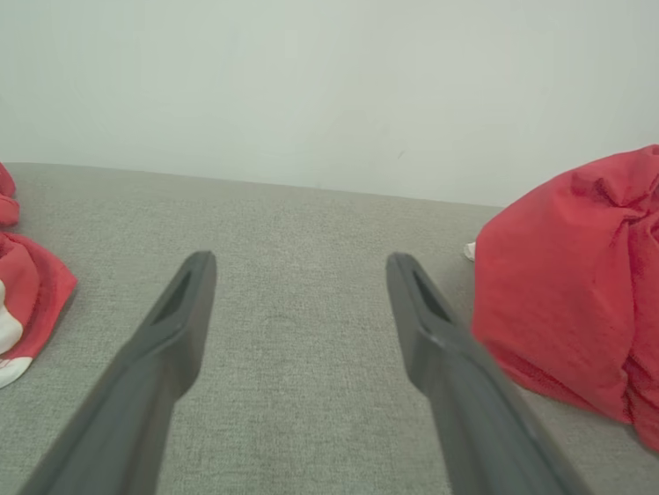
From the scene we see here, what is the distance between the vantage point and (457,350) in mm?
78

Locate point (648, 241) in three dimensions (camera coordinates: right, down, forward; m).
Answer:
(0.175, -0.003, 0.249)

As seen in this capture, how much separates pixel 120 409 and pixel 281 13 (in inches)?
23.83

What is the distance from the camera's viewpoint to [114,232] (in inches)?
12.78

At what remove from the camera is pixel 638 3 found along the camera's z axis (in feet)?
2.101

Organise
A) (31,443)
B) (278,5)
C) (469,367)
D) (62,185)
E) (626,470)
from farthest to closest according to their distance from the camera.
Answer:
(278,5), (62,185), (626,470), (31,443), (469,367)

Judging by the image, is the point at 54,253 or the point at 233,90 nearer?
the point at 54,253

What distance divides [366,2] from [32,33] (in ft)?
1.458

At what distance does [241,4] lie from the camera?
55.2 cm

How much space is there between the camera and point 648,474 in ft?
0.775

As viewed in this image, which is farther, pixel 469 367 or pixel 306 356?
pixel 306 356

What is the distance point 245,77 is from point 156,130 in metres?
0.152

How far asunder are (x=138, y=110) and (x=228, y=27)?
0.561 feet

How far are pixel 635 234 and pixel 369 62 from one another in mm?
459

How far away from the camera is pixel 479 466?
0.065m

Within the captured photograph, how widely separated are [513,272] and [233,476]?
19.5 centimetres

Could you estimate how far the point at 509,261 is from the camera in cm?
27.2

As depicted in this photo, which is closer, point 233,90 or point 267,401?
point 267,401

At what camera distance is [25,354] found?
20.9 cm

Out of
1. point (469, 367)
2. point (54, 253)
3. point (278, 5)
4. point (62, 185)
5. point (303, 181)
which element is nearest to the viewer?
point (469, 367)

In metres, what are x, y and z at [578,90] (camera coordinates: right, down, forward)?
(0.381, -0.241, 0.689)

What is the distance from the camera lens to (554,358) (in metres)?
0.249

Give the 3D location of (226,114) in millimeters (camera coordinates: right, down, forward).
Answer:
(-149, -194, 615)
